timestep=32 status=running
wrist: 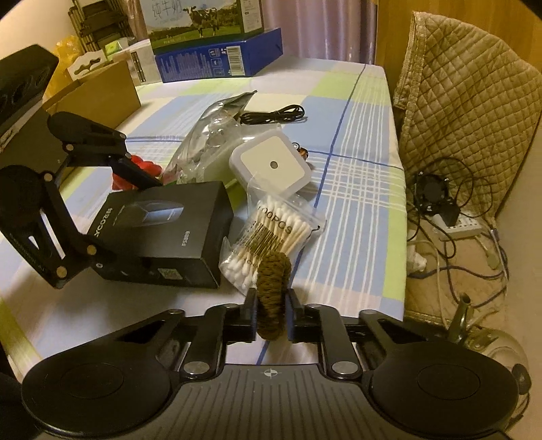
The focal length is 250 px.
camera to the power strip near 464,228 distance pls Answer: 552 millimetres.
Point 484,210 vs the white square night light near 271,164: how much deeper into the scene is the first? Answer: 344 millimetres.
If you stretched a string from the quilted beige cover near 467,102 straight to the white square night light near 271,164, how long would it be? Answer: 603 millimetres.
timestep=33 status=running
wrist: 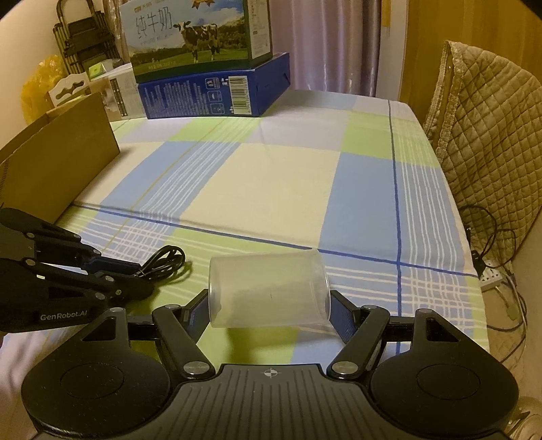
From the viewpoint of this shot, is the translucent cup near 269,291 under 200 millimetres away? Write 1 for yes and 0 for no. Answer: 1
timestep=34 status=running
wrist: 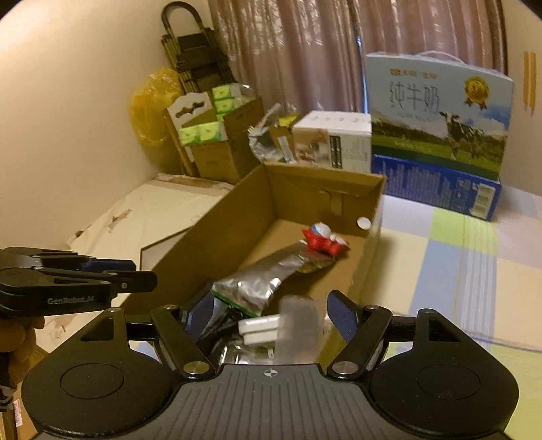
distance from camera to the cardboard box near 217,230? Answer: 368 millimetres.
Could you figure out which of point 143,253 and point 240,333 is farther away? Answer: Point 143,253.
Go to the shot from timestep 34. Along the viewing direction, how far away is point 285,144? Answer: 1115 millimetres.
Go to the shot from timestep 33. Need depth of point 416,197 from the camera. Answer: 259 millimetres.
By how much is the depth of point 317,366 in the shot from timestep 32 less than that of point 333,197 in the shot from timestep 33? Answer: 208 millimetres.
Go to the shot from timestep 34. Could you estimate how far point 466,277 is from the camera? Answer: 314 millimetres.
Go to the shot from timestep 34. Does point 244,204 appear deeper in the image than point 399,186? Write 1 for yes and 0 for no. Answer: 0
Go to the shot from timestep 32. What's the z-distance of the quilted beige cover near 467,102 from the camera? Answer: 428 millimetres.
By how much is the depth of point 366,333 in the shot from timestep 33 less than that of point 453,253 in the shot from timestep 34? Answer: 280 millimetres.
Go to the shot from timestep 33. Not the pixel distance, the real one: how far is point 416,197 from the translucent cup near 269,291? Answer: 230 millimetres.
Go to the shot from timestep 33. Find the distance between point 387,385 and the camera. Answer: 48 millimetres.
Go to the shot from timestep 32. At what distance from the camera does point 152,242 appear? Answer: 177 millimetres.
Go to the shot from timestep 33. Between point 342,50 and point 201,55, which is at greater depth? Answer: Point 342,50.
